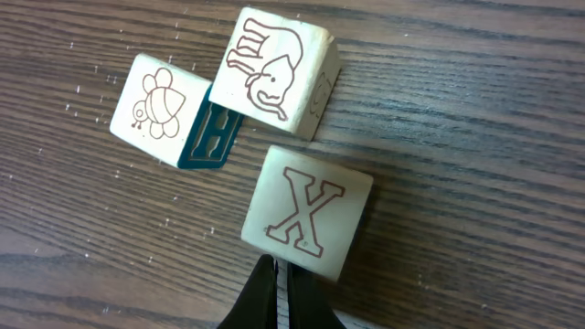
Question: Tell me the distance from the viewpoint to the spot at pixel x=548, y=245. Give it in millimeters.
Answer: approximately 91 mm

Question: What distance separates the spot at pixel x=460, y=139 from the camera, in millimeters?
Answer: approximately 99 mm

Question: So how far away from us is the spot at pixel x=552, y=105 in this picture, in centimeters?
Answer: approximately 9.2 cm

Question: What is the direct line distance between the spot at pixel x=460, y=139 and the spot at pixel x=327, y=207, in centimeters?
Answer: approximately 5.4 cm

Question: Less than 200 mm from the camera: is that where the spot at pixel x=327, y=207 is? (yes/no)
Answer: yes

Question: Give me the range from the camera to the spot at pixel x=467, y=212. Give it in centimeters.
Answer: approximately 9.7 cm

